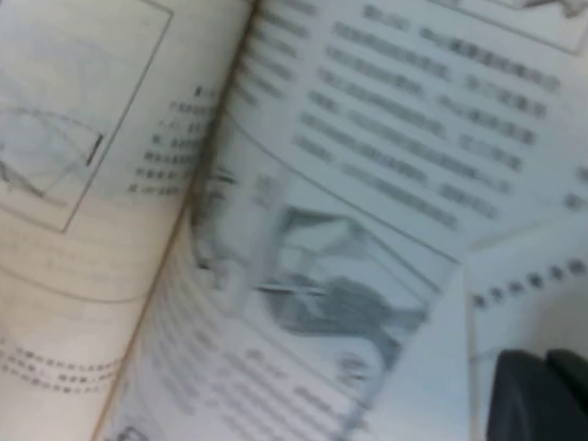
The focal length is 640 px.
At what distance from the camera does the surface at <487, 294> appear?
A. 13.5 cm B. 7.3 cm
A
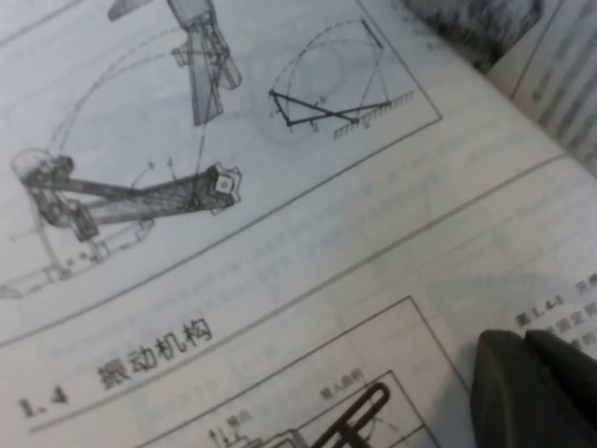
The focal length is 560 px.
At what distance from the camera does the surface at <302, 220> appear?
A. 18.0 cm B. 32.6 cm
A
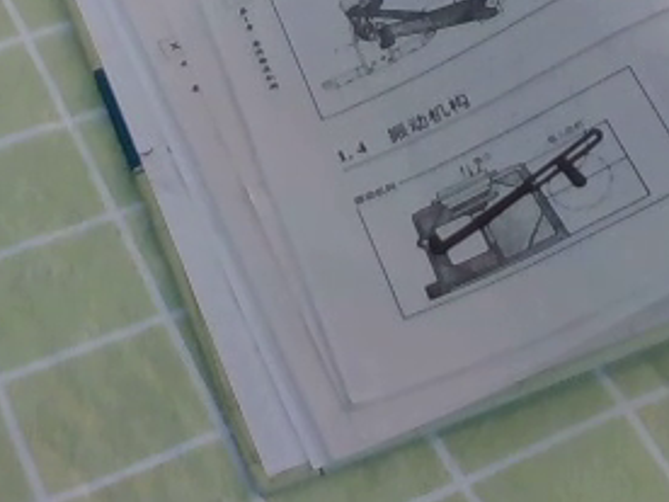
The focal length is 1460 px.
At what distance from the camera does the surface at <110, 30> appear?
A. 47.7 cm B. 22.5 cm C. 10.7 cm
A
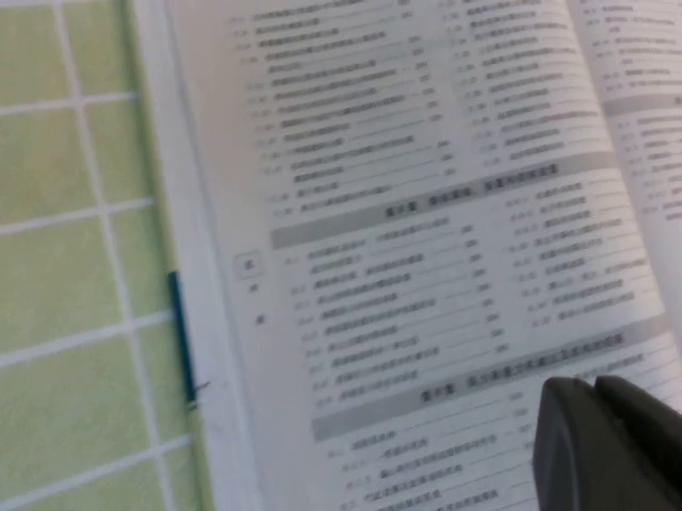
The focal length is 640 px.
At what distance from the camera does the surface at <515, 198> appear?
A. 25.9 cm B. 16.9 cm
A
